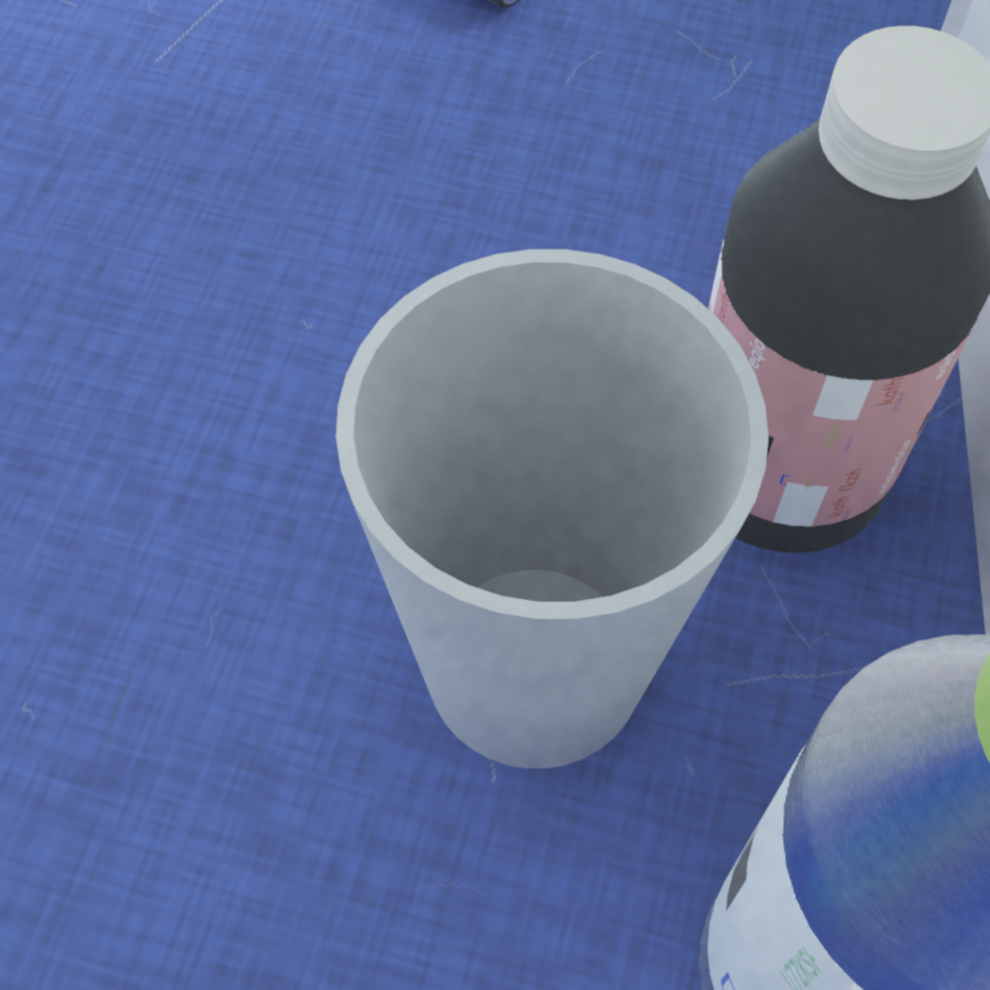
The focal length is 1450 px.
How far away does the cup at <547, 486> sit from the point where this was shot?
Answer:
0.33m
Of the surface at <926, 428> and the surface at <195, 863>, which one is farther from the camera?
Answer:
the surface at <926, 428>
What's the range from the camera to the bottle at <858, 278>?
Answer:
0.28m
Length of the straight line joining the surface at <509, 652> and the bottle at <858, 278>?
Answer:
0.10m
